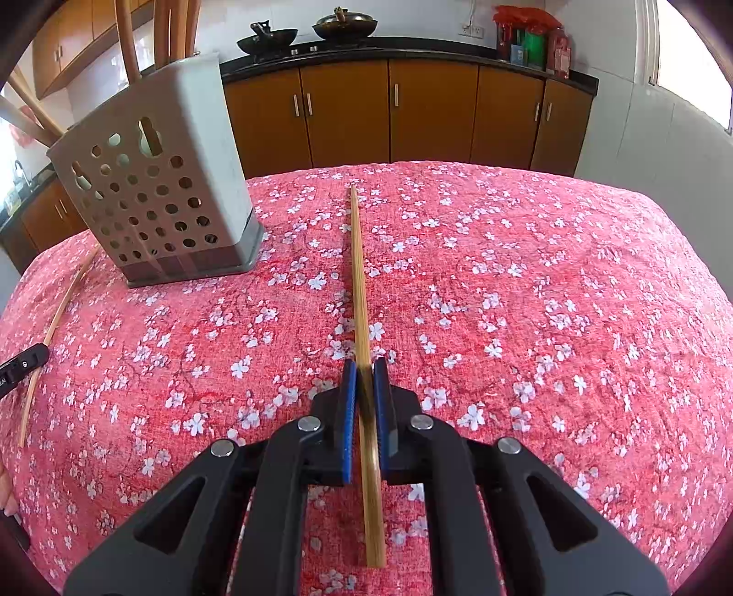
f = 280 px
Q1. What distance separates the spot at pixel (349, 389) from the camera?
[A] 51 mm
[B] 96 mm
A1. B

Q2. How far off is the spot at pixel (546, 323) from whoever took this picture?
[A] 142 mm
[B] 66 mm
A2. A

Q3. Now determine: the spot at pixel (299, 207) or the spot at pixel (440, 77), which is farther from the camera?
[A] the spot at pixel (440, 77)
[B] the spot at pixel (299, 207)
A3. A

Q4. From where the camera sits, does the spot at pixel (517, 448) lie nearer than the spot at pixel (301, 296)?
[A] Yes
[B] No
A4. A

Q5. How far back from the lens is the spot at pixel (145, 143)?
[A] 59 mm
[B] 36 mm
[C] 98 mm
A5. C

